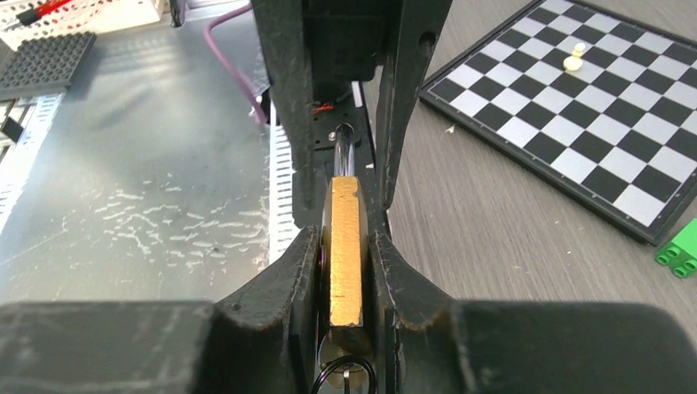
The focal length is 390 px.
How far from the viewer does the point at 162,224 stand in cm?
45.0

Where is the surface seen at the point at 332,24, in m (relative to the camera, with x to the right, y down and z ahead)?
(-0.007, -0.081, 0.178)

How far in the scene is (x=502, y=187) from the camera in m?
0.428

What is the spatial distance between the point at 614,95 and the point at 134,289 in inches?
23.44

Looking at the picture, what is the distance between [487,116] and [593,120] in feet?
0.396

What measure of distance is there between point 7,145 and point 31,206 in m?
0.141

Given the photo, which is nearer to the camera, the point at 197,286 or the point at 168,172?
the point at 197,286

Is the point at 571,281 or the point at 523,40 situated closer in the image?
the point at 571,281

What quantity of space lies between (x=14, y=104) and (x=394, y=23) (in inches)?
27.91

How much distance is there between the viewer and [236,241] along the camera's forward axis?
0.427 metres

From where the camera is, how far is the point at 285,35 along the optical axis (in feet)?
0.497

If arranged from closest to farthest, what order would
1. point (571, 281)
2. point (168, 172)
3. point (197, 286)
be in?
point (571, 281) < point (197, 286) < point (168, 172)

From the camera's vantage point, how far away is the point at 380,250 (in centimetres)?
11.5

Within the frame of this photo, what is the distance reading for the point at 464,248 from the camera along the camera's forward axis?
395mm

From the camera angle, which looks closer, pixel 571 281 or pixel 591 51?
pixel 571 281

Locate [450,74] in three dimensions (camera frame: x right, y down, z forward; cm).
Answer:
(13.7, -16.4, 50.7)

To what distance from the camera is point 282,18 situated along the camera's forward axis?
0.484 feet

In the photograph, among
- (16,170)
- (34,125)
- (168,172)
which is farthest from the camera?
(34,125)

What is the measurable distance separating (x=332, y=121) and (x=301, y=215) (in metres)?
0.143

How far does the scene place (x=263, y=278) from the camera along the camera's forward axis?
0.309 feet

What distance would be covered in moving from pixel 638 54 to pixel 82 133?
2.531 feet

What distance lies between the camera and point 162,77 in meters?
0.601

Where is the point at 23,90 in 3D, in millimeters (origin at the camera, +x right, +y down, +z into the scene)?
(-504, -166, 596)
